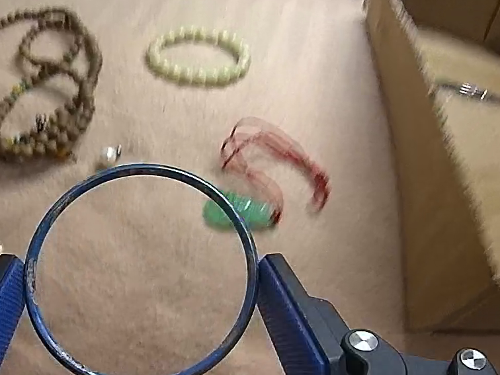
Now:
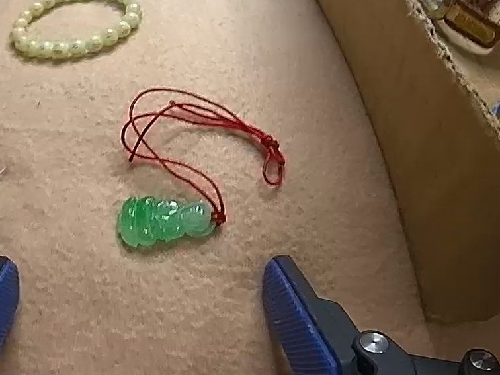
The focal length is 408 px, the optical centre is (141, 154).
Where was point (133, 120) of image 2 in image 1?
[233, 137]
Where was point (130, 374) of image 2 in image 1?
[191, 306]
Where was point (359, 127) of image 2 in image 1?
[387, 184]
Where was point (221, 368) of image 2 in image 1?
[255, 318]
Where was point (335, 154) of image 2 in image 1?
[366, 198]
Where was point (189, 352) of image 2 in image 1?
[236, 301]
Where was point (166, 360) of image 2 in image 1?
[219, 302]
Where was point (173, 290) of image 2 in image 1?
[235, 257]
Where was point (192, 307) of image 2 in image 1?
[245, 271]
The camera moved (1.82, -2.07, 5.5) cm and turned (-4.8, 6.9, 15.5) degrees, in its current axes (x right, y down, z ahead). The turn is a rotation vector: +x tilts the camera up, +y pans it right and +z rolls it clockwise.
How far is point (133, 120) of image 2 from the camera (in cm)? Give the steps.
Match in image 1: (233, 137)
Lens distortion: small
With the camera's turn undone = (233, 137) rotated by (4.8, -6.9, -15.5) degrees = (171, 86)
Parallax in x = 171 − 133 = 38 px
Pixels from centre = 171 − 141 = 30 px
Depth = (focal length × move right − pixels from centre × move ahead) ÷ parallax = (408 × 1.82 − 30 × 5.5) ÷ 38 = (742.56 − 165) ÷ 38 = 577.56 ÷ 38 = 15.2 cm
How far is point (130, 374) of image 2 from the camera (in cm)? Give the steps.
Match in image 1: (191, 306)
Lens distortion: too large to triangulate
Depth by eye ≈ 10.6 cm
